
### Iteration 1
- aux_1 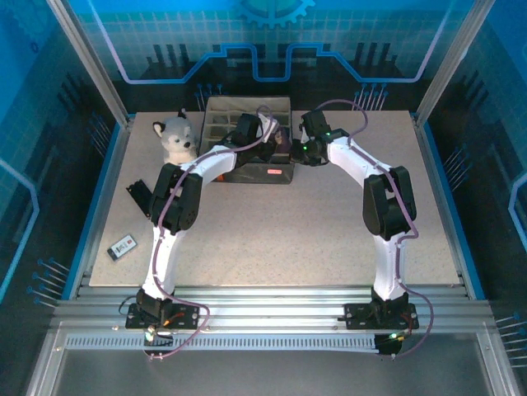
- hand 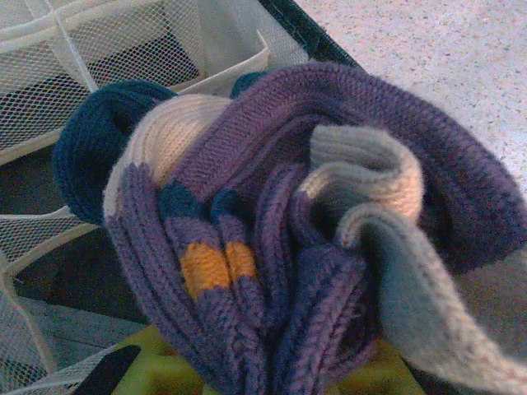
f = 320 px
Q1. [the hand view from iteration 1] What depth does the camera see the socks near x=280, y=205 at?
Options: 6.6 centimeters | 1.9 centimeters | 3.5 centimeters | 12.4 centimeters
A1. 6.6 centimeters


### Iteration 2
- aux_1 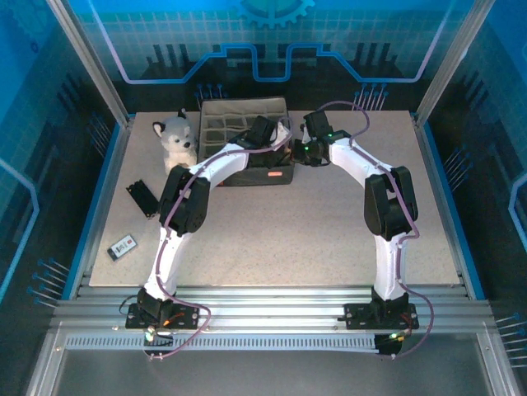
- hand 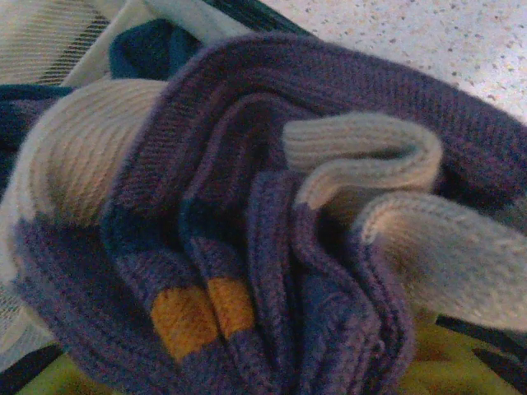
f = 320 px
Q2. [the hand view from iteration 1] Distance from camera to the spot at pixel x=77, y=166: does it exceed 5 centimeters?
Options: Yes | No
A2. Yes

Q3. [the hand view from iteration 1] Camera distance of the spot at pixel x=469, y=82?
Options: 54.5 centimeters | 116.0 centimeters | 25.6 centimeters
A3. 25.6 centimeters

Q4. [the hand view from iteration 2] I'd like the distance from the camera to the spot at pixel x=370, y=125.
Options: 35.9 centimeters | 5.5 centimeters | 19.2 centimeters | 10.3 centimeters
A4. 5.5 centimeters

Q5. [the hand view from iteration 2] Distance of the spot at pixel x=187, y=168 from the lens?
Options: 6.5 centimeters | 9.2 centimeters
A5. 6.5 centimeters

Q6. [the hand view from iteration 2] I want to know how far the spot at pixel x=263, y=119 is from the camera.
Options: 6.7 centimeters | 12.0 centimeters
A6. 6.7 centimeters

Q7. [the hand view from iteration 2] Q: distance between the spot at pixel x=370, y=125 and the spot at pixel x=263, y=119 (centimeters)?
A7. 2.2 centimeters

